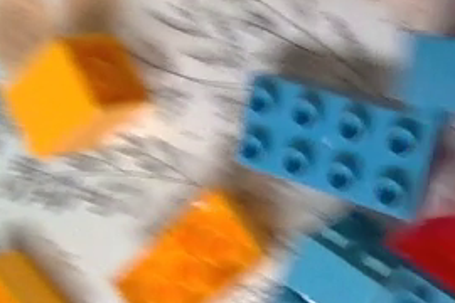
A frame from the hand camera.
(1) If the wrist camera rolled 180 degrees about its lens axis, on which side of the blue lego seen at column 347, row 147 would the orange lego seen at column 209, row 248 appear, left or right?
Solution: right
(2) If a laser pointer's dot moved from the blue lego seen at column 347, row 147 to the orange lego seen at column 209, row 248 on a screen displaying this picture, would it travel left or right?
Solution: left
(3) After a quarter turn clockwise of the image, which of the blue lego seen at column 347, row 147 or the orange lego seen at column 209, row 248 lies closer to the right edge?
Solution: the blue lego
